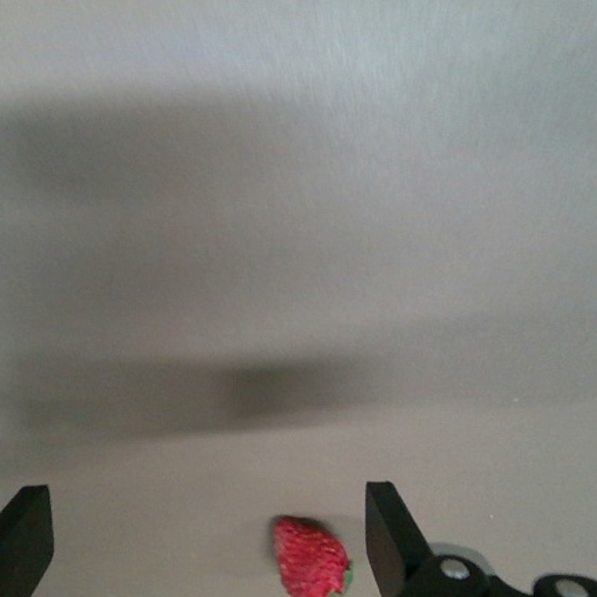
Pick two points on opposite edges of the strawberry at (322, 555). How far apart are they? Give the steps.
Real span ≈ 3.1 cm
Edge pixels: (278, 567), (347, 549)
Span in pixels = sqrt((347 - 278)^2 + (567 - 549)^2) = 71 px
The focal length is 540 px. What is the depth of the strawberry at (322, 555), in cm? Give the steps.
Distance = focal length * real span / span in pixels = 540 * 3.1 / 71 = 23.6 cm
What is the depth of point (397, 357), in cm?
21.1
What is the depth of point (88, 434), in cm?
22.2
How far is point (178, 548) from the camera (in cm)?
24.4
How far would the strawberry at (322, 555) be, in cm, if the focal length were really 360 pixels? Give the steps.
Distance = focal length * real span / span in pixels = 360 * 3.1 / 71 = 15.7 cm
